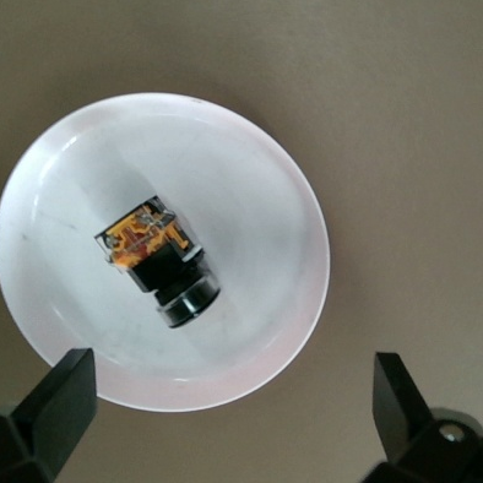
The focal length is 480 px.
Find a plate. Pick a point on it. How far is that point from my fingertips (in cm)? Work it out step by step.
Where the fingertips would meet: at (239, 363), depth ≈ 16.4 cm
Plate: at (280, 201), depth ≈ 26.6 cm
Forward = object depth - fingertip depth = 26.6 - 16.4 = 10.2 cm
Right of the fingertips ≈ 1.6 cm
Down from the fingertips ≈ -5.4 cm
Distance = √(forward² + right² + down²) = √(10.2² + 1.6² + (-5.4)²) = 11.7 cm
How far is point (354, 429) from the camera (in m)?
0.303
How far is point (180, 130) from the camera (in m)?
0.259
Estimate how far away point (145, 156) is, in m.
0.264
